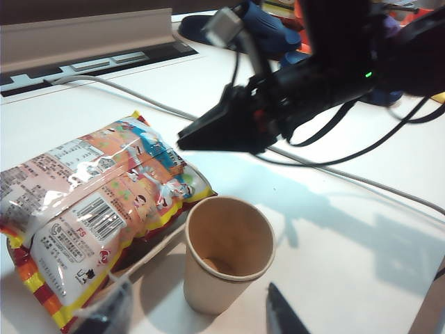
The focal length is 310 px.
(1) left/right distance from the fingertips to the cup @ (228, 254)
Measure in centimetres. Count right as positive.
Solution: +0.8
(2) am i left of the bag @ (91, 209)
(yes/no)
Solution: No.
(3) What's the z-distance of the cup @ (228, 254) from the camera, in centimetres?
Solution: 31.8
